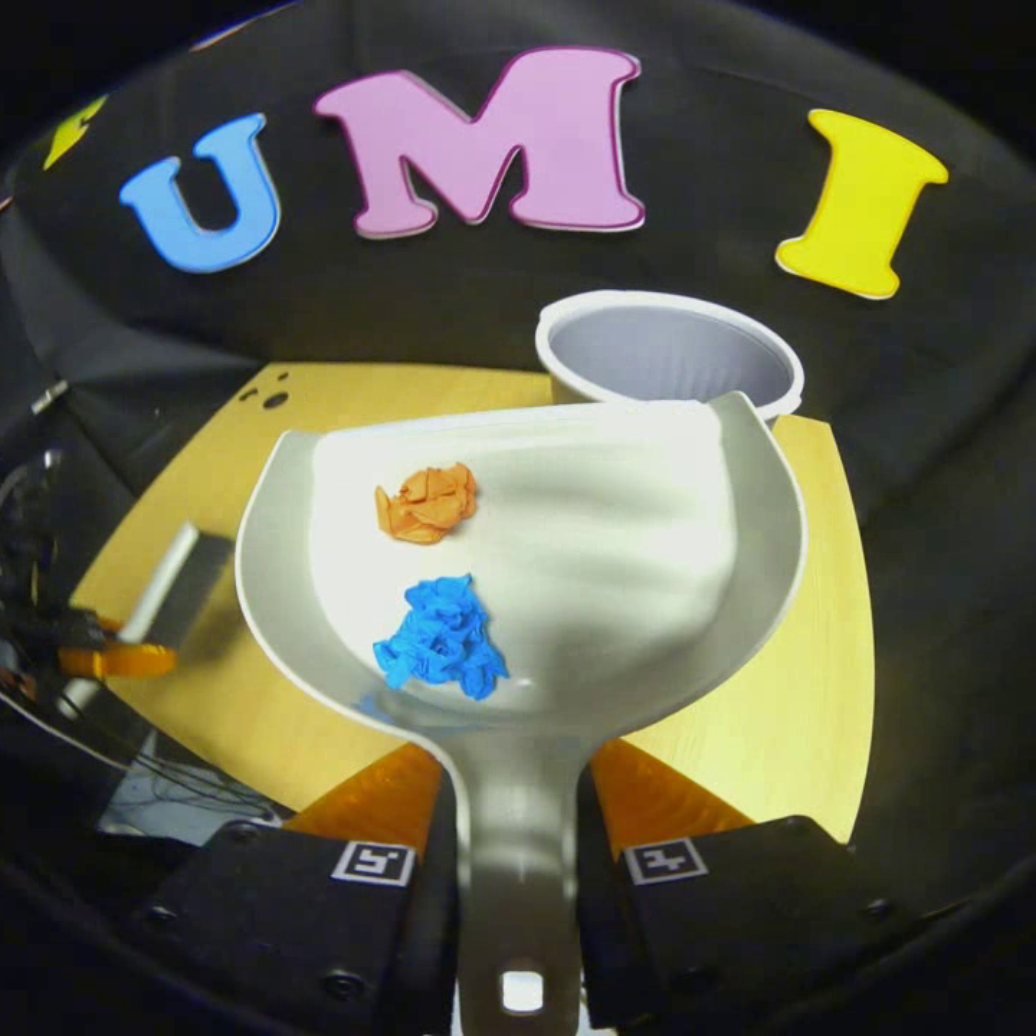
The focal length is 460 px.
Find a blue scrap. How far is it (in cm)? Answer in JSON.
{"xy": [443, 636], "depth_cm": 14.8}
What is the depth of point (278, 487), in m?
0.164
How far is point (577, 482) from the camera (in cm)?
16.9
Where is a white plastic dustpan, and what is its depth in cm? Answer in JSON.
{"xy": [597, 561], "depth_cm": 15.8}
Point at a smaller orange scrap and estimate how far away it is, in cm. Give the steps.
Location: (425, 502)
Edge pixels: (378, 526), (477, 486)
Span in pixels = sqrt((477 - 378)^2 + (526 - 486)^2) = 107 px
True span: about 4.2 cm
Depth = focal length * true span / span in pixels = 460 * 4.2 / 107 = 18.1 cm
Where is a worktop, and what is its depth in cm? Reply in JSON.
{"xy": [815, 689], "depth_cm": 30.5}
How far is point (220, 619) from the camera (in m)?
0.434
